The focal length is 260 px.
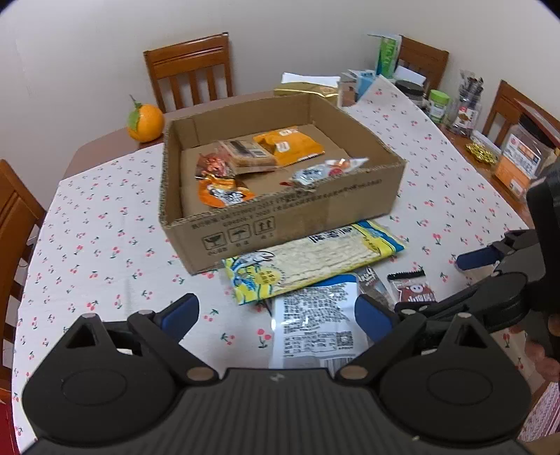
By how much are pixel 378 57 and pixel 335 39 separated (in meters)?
0.282

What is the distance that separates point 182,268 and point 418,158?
1.365 ft

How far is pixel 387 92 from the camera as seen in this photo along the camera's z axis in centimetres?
47.6

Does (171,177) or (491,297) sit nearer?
(491,297)

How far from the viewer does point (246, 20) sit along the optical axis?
3.013 ft

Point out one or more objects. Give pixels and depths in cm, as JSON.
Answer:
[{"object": "table", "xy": [104, 224], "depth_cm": 32.2}]

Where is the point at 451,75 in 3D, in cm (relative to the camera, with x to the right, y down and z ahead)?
(90.9, -83.1, 93.5)

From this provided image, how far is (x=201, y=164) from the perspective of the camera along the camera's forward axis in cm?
32.2

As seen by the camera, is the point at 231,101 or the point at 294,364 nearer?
the point at 294,364

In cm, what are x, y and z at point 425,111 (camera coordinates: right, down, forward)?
(37.6, -31.2, 52.8)

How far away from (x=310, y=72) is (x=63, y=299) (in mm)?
1457

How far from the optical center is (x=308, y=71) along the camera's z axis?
1.216 meters

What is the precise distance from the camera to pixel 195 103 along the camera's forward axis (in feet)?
3.579

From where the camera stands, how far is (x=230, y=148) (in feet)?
1.096

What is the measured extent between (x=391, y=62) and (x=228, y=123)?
43.96 inches

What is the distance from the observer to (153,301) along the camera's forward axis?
0.803 ft

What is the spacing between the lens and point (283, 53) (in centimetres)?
110.2

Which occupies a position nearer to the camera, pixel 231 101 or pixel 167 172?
pixel 167 172
